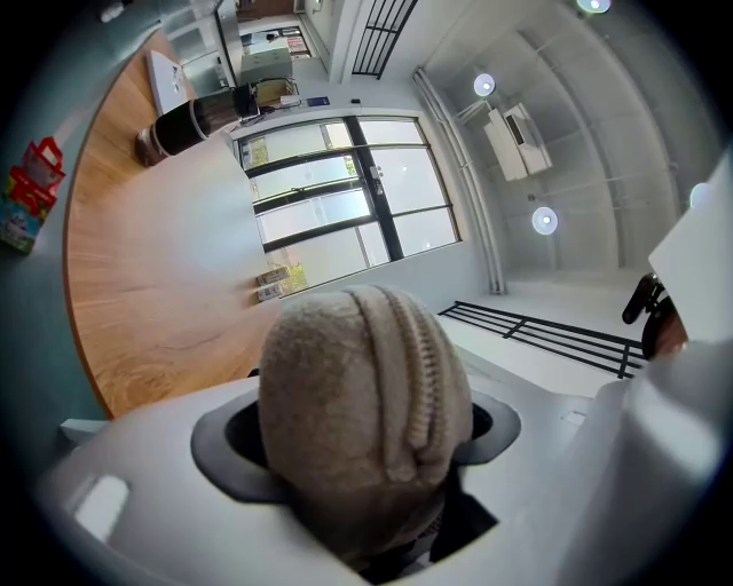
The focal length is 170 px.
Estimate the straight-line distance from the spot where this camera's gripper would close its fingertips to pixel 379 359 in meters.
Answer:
0.045

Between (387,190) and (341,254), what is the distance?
1723 millimetres

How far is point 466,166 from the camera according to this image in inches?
125.60

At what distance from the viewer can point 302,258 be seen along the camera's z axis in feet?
10.087

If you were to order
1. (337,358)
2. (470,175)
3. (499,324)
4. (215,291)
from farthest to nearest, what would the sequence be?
(470,175) > (499,324) > (215,291) > (337,358)

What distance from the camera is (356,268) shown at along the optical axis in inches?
133.18

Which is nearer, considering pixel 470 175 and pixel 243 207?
pixel 243 207

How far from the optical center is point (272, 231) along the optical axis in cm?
288.7

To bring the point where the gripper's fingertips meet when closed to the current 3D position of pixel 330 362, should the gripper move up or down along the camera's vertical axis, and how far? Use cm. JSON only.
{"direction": "up", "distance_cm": 2.3}

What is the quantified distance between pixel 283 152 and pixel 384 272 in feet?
10.509

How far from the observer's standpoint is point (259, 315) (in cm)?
68.9

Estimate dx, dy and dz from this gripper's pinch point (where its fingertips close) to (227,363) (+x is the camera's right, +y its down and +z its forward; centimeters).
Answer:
(-37.1, 14.2, 25.1)

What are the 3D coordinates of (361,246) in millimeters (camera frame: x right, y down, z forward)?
(-97, -843, 3371)

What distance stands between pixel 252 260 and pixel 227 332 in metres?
0.458

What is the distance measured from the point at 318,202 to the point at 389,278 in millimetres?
2026

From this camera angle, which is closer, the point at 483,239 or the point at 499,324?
the point at 499,324

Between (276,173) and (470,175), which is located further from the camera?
(470,175)

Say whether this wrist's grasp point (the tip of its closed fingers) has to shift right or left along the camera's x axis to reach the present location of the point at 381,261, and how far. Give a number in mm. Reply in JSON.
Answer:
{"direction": "right", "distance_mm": 316}

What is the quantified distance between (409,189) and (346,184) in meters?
1.436

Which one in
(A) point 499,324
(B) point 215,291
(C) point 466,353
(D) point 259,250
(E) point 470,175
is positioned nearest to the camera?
(B) point 215,291

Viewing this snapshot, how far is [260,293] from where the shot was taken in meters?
0.692

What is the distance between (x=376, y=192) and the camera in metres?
3.300

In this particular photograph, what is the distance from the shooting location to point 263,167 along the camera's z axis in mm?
2656

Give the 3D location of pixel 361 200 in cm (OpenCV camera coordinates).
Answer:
(-9.8, -179.1, 328.4)

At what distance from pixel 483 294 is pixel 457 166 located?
3268mm

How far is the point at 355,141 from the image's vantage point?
10.060 feet

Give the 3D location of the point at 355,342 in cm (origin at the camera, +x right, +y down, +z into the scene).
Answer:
(-0.5, 2.3, 7.2)
